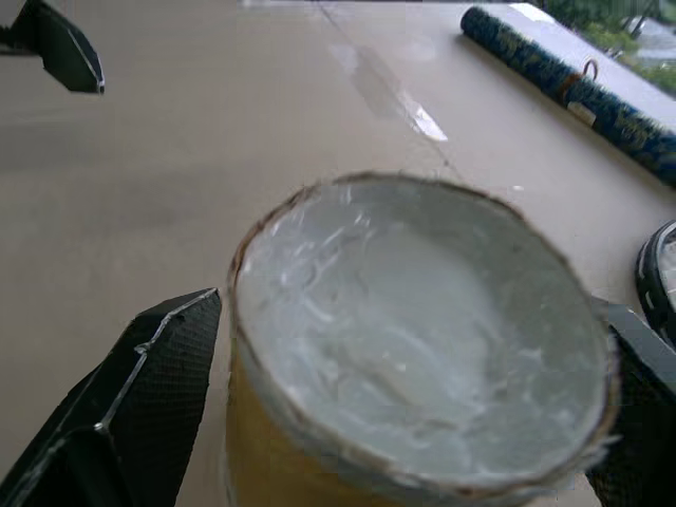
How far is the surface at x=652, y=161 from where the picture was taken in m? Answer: 0.353 m
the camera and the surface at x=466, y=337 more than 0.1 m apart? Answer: no
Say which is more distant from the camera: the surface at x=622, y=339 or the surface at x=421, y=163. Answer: the surface at x=421, y=163
